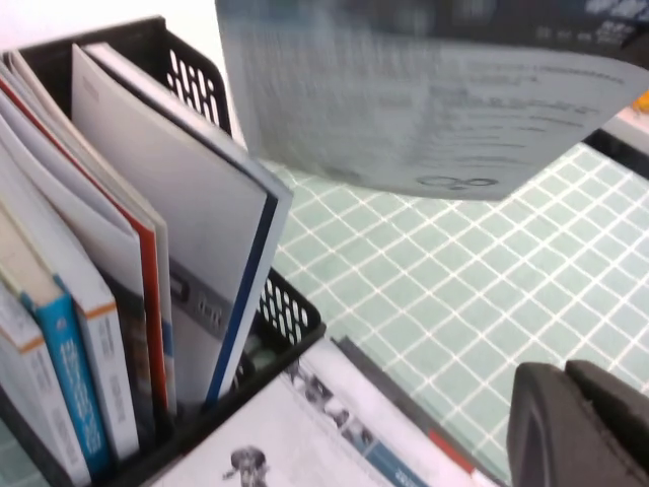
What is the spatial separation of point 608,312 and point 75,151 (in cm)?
64.5

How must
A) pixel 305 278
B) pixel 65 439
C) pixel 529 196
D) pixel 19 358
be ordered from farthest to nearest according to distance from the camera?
pixel 529 196, pixel 305 278, pixel 65 439, pixel 19 358

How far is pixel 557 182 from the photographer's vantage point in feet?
3.055

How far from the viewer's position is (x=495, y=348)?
699mm

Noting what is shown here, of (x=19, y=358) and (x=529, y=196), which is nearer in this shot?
(x=19, y=358)

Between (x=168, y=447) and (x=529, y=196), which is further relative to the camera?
(x=529, y=196)

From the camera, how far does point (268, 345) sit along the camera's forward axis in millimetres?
646

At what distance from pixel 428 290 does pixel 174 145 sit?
1.365 feet

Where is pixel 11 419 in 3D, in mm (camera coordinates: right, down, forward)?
(-262, 141, 516)

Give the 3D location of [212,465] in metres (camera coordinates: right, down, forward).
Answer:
(-0.087, 0.163, 0.471)

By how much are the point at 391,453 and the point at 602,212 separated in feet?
1.867

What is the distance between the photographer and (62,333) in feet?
1.119

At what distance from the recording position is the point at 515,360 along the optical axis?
2.269ft

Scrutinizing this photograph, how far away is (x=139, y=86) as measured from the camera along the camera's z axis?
0.446m

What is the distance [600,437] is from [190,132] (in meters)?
0.375

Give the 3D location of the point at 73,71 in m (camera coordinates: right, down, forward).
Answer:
(-0.191, -0.135, 0.469)

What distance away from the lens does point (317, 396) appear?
516 millimetres

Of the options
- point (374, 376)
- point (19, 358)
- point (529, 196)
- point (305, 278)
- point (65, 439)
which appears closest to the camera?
point (19, 358)

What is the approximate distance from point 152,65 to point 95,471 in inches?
13.66

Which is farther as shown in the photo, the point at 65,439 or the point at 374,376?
the point at 374,376

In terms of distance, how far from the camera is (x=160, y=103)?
1.427 ft

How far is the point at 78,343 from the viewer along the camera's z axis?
0.360m

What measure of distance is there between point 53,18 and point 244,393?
326mm
